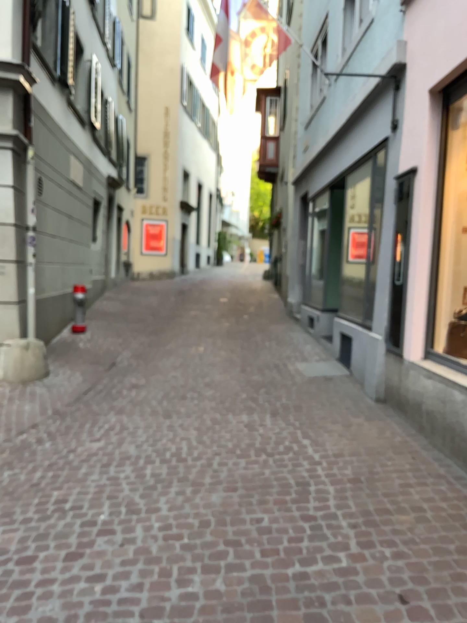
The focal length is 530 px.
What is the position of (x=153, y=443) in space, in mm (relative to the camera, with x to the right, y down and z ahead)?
(-607, 1058, 4020)

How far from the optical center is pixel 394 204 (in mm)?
4715

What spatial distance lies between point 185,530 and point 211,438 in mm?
1376

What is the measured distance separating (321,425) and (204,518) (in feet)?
5.50

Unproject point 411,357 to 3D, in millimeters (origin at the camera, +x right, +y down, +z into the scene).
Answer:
(1443, 429, 4246)

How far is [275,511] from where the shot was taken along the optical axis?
2869 millimetres

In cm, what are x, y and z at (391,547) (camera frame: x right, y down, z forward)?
(75, 114, 248)

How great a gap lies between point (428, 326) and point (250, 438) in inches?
66.7

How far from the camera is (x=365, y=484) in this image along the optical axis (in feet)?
10.3

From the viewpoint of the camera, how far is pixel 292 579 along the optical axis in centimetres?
228

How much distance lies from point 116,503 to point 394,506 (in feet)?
5.15

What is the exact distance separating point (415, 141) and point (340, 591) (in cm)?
342

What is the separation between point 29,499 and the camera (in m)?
3.21

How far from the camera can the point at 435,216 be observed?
13.7 feet

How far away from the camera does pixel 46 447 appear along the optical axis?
4.07 m

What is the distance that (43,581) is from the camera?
2348mm

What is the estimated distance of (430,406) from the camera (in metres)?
3.82

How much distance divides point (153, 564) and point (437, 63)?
3.79m
